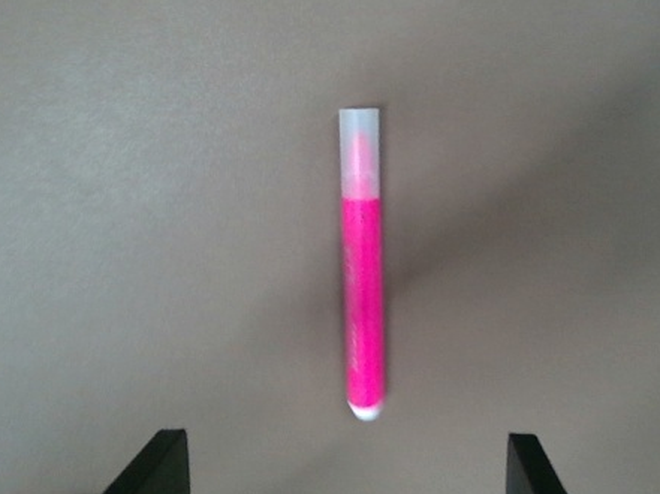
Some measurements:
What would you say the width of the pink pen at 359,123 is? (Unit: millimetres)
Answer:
16
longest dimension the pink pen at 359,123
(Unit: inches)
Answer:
5.5
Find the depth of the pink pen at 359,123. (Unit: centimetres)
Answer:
22.9
